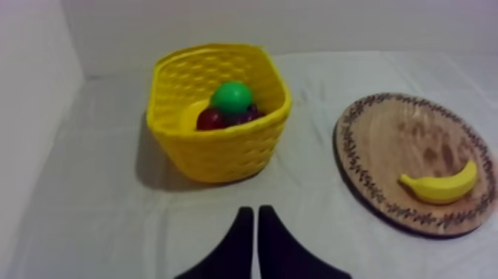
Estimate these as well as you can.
> To bring the small red fruit at (x=210, y=121) horizontally closer to the banana, is moving it leftward in the image the wrong way?
(1) yes (2) no
1
> Where should a highlight box go to cover the banana, left or right?
(1) left (2) right
2
> Rotate this image 180 degrees: would the banana then appear lower than the small red fruit at (x=210, y=121)?
(1) no (2) yes
1
> In a top-to-bottom list of what's in the photo, would the banana be placed ahead of the small red fruit at (x=210, y=121)?
(1) no (2) yes
1
> Held at the same distance in front of a wrist camera, which would block more of the view, the green fruit at (x=232, y=96) or the yellow basket at (x=221, y=155)?
(1) the yellow basket (2) the green fruit
1
